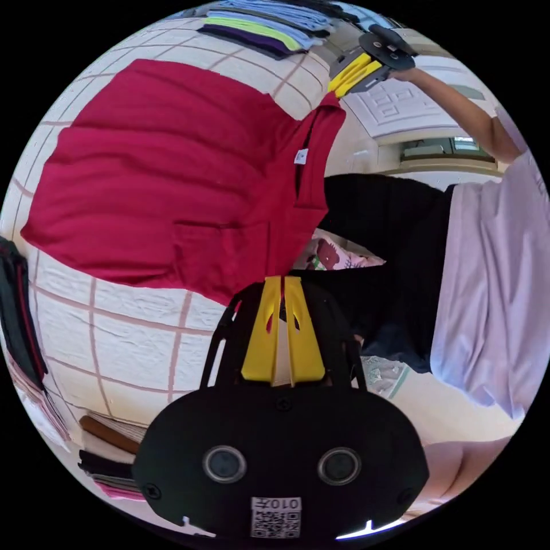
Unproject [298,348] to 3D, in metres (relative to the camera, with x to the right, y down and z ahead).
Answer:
(0.010, 0.033, 0.073)

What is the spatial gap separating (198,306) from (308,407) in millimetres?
341

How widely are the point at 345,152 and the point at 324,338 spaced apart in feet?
6.436

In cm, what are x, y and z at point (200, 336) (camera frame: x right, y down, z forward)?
(-18.4, 13.3, 34.3)

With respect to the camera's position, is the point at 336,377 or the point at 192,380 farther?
the point at 192,380

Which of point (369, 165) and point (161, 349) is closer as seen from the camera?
point (161, 349)

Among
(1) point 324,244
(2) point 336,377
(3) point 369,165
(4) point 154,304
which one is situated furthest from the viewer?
(3) point 369,165

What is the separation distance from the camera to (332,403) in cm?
4.5

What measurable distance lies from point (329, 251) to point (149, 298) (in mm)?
821

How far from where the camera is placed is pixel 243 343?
7.4 centimetres

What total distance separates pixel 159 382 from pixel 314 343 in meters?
0.458

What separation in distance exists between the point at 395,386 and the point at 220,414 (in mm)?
1468

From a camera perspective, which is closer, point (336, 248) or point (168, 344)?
point (168, 344)

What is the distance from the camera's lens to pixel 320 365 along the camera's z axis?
6.4cm

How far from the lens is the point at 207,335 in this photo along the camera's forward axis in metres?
0.355

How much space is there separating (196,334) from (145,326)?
120 mm

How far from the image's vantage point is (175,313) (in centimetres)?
30.1

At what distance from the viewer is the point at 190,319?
32.2 cm

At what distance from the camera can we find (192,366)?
1.126 feet

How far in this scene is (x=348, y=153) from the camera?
51.64 inches

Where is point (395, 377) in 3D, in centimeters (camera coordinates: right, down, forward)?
(89.3, 73.5, 88.2)

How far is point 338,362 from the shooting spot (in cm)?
6.4

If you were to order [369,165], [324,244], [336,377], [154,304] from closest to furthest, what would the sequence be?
[336,377] → [154,304] → [324,244] → [369,165]
